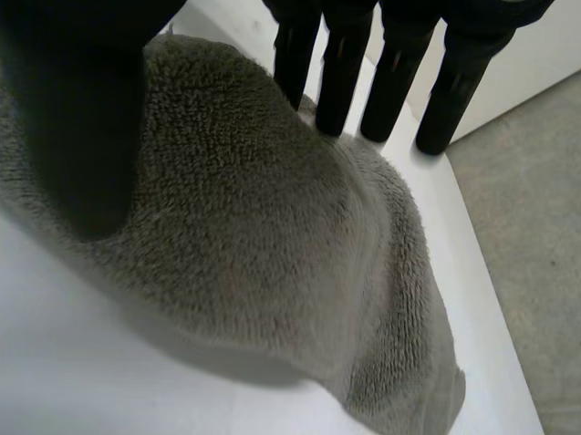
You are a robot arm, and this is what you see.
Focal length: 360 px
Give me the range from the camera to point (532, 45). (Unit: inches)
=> 27.6in
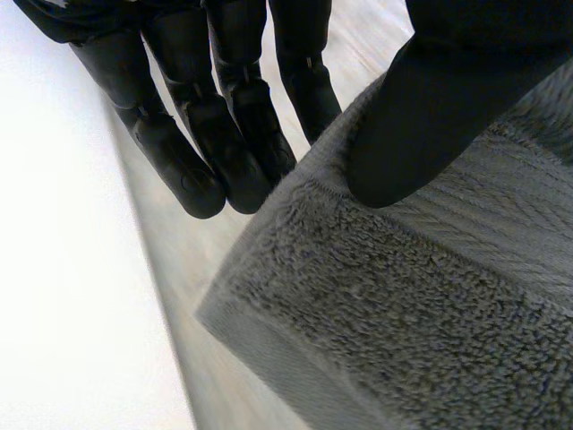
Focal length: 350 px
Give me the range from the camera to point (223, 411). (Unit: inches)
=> 20.7in
